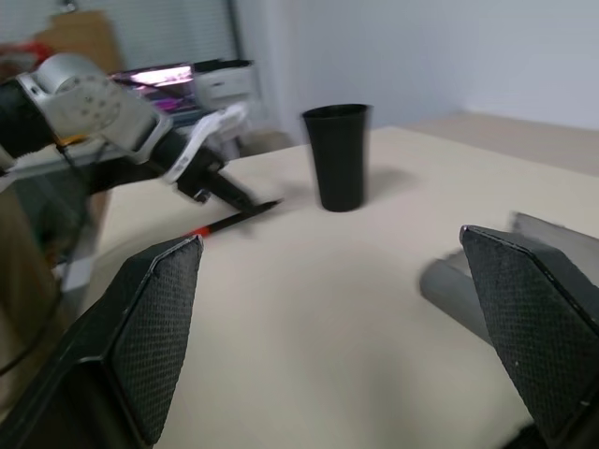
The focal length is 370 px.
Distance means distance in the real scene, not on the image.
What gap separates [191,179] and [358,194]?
0.20m

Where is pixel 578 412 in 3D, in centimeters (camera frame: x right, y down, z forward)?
(4.7, 3.1, 6.0)

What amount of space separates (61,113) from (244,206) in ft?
0.66

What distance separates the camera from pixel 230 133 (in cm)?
40.9

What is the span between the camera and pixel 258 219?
472mm

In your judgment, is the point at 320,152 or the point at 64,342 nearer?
the point at 64,342

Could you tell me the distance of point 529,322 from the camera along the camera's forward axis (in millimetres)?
72

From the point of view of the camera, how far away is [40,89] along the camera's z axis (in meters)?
0.31

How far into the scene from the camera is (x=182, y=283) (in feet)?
0.28

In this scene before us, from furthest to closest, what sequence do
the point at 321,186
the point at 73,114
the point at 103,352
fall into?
the point at 321,186 > the point at 73,114 > the point at 103,352

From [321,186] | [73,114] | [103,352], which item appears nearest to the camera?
[103,352]

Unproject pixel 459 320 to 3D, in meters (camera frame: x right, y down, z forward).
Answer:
(0.117, 0.068, 0.261)

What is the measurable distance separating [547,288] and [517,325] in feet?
0.04

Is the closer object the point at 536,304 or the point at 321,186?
the point at 536,304

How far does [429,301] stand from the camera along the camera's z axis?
0.941 feet

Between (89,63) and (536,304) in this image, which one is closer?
(536,304)

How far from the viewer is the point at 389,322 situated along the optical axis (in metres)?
0.27

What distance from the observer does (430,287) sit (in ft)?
0.94

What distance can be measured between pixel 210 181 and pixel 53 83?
6.53 inches

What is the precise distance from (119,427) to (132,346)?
1.3 centimetres

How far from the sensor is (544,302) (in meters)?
0.07

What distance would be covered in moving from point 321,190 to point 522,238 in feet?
1.22

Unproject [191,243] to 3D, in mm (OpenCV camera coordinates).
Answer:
(-26, 5, 94)
